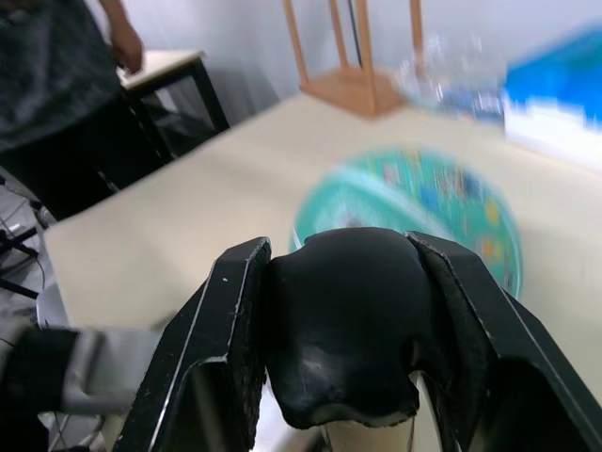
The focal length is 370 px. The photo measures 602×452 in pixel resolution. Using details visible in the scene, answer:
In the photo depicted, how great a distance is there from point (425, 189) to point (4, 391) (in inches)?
11.89

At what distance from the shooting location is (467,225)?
0.23 m

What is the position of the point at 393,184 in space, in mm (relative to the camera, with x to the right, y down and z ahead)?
(59, -25, 238)

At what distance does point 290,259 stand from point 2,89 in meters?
1.07

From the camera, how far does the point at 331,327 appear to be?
0.07 metres

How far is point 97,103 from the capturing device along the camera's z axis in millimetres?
918

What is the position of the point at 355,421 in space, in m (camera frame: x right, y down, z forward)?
(0.009, 0.034, 0.063)

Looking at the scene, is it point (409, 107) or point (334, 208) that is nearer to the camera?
point (334, 208)

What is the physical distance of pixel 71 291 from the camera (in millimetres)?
513

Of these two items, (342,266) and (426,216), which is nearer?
(342,266)

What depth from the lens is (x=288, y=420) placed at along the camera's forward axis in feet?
0.22

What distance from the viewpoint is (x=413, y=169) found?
0.24m

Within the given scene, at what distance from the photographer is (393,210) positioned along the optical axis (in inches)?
8.98

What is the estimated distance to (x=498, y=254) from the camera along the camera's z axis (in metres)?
0.23

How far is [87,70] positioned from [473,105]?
2.866ft

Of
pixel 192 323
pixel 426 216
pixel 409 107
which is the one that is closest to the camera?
pixel 192 323

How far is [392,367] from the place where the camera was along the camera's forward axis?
0.06 m

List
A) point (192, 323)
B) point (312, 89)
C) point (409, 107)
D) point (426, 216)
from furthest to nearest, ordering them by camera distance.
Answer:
point (312, 89), point (409, 107), point (426, 216), point (192, 323)

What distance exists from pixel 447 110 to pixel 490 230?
0.44m

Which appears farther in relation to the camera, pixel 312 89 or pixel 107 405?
pixel 312 89

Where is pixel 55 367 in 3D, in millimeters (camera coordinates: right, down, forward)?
(-169, 99, 247)

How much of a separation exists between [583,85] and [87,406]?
1.918 feet

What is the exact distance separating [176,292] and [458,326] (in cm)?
43.0
